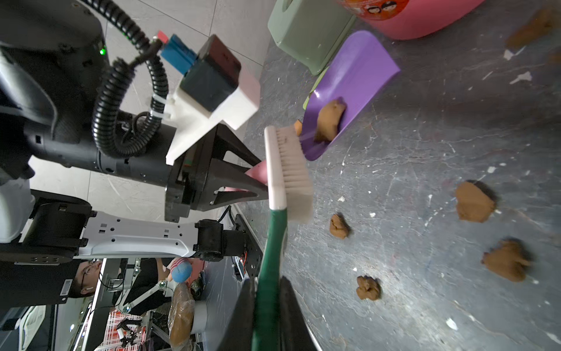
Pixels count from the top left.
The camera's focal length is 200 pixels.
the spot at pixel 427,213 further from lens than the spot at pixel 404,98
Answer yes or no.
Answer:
No
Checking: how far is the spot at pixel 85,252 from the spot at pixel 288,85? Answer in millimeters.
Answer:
517 mm
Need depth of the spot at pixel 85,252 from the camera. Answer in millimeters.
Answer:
337 mm
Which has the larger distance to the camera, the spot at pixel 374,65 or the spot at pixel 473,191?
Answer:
The spot at pixel 473,191
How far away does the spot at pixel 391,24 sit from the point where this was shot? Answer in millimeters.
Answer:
217 mm
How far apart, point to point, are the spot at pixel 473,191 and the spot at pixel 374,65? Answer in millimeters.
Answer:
139 mm
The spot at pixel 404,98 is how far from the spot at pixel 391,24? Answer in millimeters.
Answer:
79 mm
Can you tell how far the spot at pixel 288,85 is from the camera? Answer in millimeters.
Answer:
492 mm
